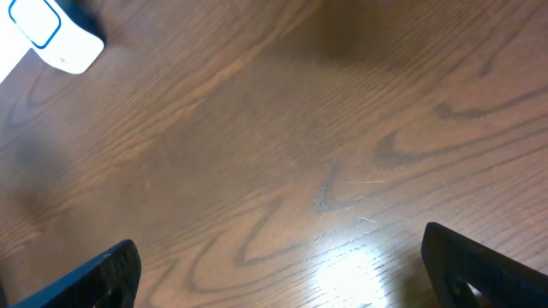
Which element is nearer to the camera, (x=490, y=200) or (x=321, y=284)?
(x=490, y=200)

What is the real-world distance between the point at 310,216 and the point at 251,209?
3.20 inches

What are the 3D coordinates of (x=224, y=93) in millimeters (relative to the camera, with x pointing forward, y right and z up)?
(395, -67, 84)

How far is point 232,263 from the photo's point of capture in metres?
0.383

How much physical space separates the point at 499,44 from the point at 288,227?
0.303 metres

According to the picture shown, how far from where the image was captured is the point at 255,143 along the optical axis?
0.375 meters

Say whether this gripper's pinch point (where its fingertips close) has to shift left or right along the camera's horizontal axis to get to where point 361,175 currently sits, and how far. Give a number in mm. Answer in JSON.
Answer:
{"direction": "right", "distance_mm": 105}

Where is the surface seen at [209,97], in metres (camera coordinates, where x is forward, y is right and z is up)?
(0.404, -0.090, 0.080)

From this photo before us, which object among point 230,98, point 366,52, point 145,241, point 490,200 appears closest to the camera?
point 490,200

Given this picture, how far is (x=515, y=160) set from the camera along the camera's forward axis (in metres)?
0.271

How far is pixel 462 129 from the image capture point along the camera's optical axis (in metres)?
0.288

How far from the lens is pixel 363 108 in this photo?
0.326 metres

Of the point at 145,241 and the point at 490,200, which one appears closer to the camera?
the point at 490,200

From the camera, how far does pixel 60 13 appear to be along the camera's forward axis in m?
0.423

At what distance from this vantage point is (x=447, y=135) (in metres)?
0.293

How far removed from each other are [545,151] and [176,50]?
467 millimetres

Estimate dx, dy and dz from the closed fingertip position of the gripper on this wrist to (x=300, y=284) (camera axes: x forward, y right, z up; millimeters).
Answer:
(253, 36, -131)

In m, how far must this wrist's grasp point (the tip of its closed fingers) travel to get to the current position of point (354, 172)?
0.253

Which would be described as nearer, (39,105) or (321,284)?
(321,284)

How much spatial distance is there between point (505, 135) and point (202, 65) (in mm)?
379

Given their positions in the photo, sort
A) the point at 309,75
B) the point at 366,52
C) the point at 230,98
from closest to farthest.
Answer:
1. the point at 366,52
2. the point at 309,75
3. the point at 230,98

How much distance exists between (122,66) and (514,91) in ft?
1.771

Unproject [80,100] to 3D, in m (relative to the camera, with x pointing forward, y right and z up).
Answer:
(0.505, -0.350, 0.096)

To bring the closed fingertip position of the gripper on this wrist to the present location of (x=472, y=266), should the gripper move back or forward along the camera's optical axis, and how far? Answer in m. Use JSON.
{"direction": "back", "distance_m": 0.024}

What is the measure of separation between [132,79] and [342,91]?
1.132ft

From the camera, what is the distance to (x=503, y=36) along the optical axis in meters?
0.278

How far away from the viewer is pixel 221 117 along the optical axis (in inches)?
15.60
